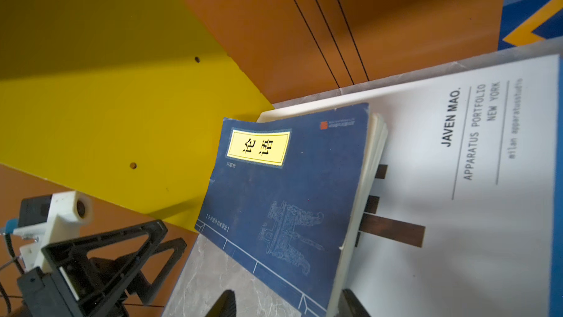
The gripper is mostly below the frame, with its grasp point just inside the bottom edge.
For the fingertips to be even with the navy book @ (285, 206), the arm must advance 0.08 m.
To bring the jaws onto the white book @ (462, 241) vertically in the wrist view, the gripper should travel 0.01 m up.
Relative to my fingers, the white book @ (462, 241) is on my right.
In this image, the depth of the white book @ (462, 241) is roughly 0.11 m.
